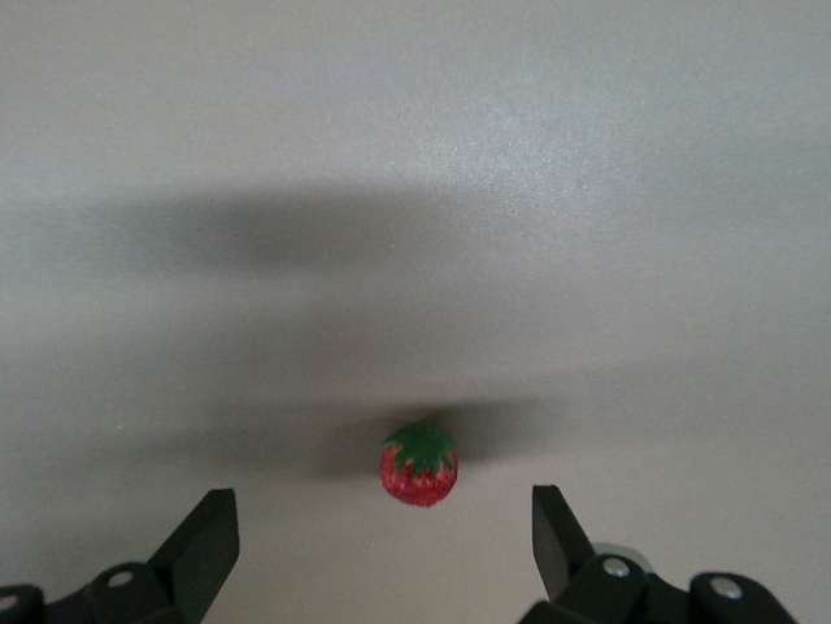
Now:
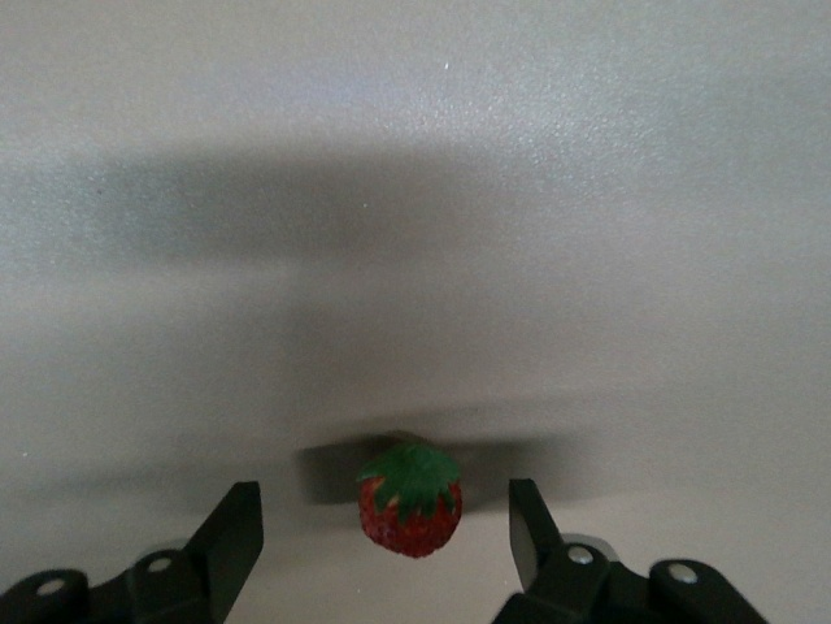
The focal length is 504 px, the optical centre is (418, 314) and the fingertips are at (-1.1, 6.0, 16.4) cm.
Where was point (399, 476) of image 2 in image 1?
[412, 445]
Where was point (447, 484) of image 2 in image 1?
[448, 451]
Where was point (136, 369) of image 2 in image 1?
[170, 362]
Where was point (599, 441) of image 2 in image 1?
[578, 406]
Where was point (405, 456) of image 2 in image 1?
[417, 432]
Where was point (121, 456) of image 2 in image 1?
[162, 431]
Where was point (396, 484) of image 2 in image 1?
[410, 450]
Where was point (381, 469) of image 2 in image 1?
[398, 439]
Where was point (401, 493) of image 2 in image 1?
[414, 457]
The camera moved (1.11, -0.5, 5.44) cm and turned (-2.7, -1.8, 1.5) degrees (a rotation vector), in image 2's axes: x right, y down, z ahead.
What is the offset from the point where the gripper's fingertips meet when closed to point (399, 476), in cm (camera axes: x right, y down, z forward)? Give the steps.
Match in image 1: (412, 445)
Lens distortion: small
With the camera's turn undone = (412, 445) rotated by (2.7, 1.8, -1.5) degrees = (431, 420)
Disparity in y = 420 - 476 = -56 px
Pixels from centre = 420 - 314 = 106 px
Depth = (focal length · move down - pixels from centre · move ahead) / disparity = (504 · (-0.5) - 106 · 5.44) / (-56) = (-252 - 576.64) / (-56) = -828.64 / (-56) = 14.8 cm
Right of the camera = (x - centre x) · depth / focal length = (399 - 418) · 14.8 / 504 = -0.6 cm
Down from the camera = (y - centre y) · depth / focal length = (476 - 314) · 14.8 / 504 = 4.8 cm
From the fingertips = (right, down, depth) - fingertips = (-0.6, 4.8, 14.8) - (-1.1, 6.0, 16.4) = (0.5, -1.2, -1.6) cm
Between the fingers? maybe
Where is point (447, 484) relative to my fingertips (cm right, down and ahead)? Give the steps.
Match in image 1: (448, 451)
Lens distortion: small
With the camera's turn undone = (448, 451) rotated by (2.7, 1.8, -1.5) degrees = (467, 425)
Disparity in y = 425 - 484 = -59 px
Pixels from centre = 425 - 314 = 111 px
Depth = (focal length · move down - pixels from centre · move ahead) / disparity = (504 · (-0.5) - 111 · 5.44) / (-59) = (-252 - 603.84) / (-59) = -855.84 / (-59) = 14.5 cm
Right of the camera = (x - centre x) · depth / focal length = (447 - 418) · 14.5 / 504 = 0.8 cm
Down from the camera = (y - centre y) · depth / focal length = (484 - 314) · 14.5 / 504 = 4.9 cm
From the fingertips = (right, down, depth) - fingertips = (0.8, 4.9, 14.5) - (-1.1, 6.0, 16.4) = (1.9, -1.1, -1.9) cm
Between the fingers? maybe
